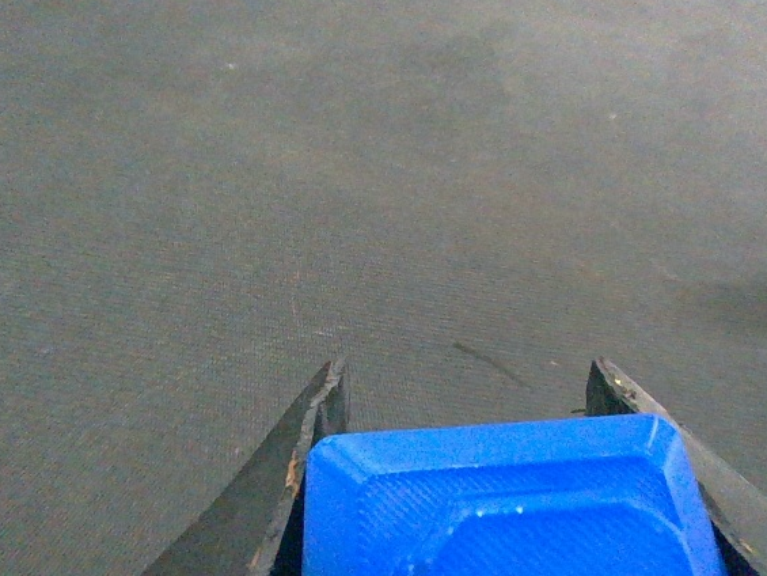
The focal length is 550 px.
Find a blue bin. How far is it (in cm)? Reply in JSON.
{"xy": [589, 495], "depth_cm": 5.9}
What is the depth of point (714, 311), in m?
0.284
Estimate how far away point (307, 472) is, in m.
0.069
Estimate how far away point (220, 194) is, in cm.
30.7
